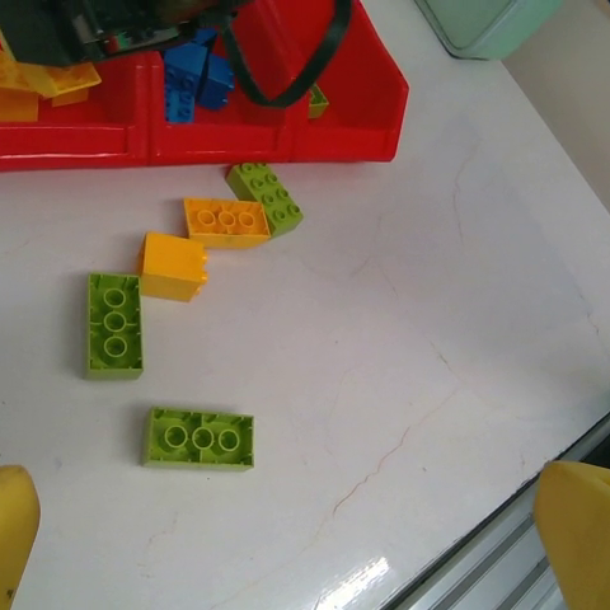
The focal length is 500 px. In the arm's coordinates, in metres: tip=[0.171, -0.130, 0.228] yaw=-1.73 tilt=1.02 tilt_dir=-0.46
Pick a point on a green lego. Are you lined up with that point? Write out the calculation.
Green lego: pixel (198, 437)
Spot straight below the gripper: (112, 546)
Error right in the picture ≈ 0.040 m
Error up in the picture ≈ 0.060 m
Picture right, in the arm's axes = (cos(yaw), sin(yaw)) = (cos(-1.73), sin(-1.73)) = (-0.159, -0.987)
Picture up, in the arm's axes = (-sin(yaw), cos(yaw)) = (0.987, -0.159)
Move = error right × picture right + error up × picture up = 0.040 × (-0.159, -0.987) + 0.060 × (0.987, -0.159) = (0.053, -0.049) m
New position = tip + move = (0.171, -0.130) + (0.053, -0.049) = (0.224, -0.179) m
Length of the move = √(0.053² + (-0.049)²) = 0.072 m
Lined up (within 0.02 m)? 0.072 ≥ 0.02, so no
